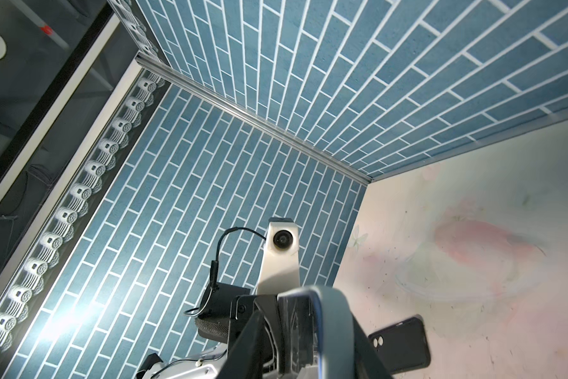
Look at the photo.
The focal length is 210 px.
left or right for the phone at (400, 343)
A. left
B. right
B
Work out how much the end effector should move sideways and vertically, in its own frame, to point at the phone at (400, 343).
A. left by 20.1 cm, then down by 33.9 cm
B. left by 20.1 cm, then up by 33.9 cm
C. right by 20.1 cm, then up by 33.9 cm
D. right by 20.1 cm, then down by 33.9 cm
D
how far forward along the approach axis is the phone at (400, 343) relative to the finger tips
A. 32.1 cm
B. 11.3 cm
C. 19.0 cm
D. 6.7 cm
C
